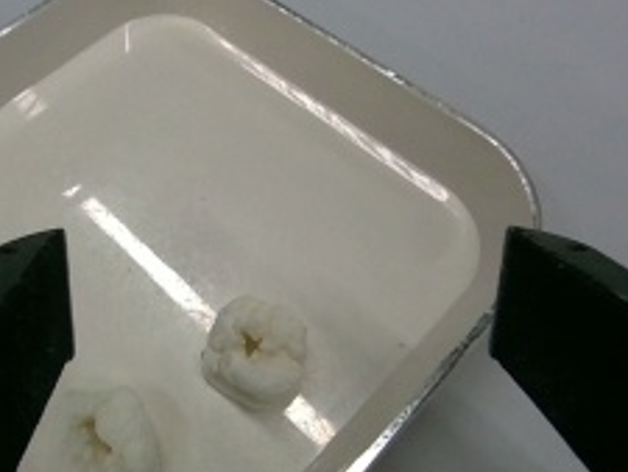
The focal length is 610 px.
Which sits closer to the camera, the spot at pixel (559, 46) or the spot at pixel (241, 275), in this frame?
spot at pixel (241, 275)
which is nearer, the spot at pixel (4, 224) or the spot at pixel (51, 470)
spot at pixel (51, 470)
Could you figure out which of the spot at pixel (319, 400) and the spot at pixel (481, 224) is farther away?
spot at pixel (481, 224)
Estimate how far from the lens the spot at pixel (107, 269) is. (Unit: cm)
14.7
